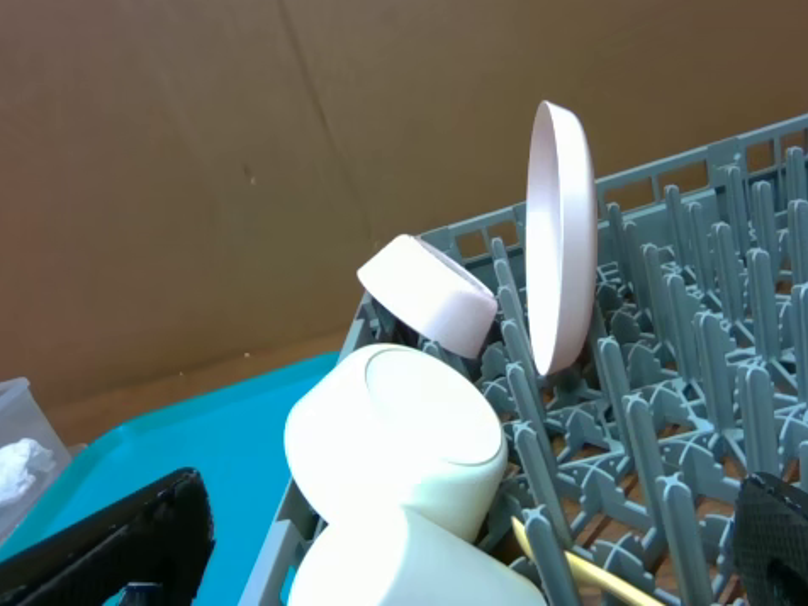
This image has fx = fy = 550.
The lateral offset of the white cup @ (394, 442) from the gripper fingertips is 35 mm to the left.
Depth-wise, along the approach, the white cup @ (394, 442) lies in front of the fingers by 129 mm.
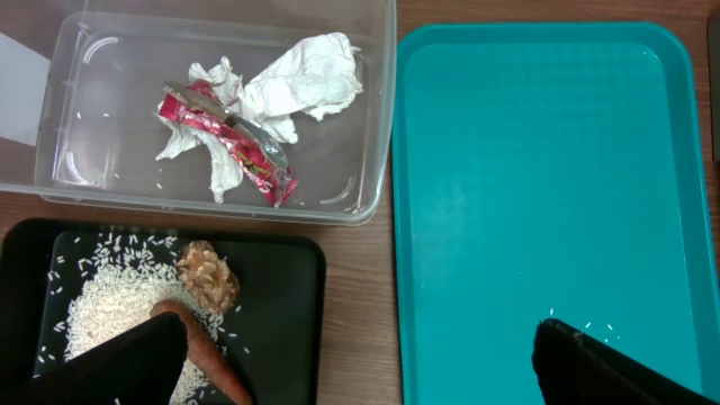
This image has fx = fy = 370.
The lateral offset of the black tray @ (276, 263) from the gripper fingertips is 80 mm to the left.
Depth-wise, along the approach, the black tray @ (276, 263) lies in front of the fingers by 214 mm.
